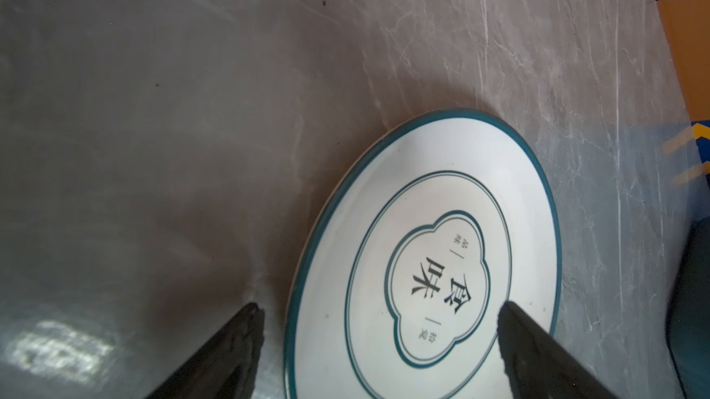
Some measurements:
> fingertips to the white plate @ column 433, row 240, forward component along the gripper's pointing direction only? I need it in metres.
0.052 metres ahead.
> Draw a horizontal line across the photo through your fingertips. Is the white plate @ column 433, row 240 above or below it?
In the photo, the white plate @ column 433, row 240 is above the fingertips.
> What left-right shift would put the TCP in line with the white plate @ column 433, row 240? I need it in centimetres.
I'd say 2.9 centimetres right.
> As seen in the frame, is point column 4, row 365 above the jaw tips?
No.
